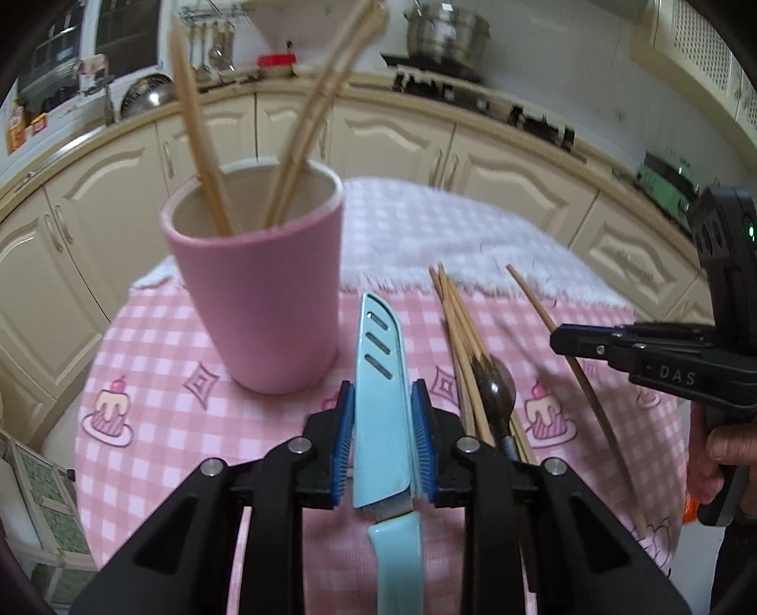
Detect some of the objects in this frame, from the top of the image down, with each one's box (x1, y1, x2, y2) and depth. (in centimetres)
black gas stove: [382, 54, 586, 162]; 67.7 cm
pink cup: [161, 158, 344, 395]; 10.8 cm
metal spoon: [472, 357, 522, 461]; 16.9 cm

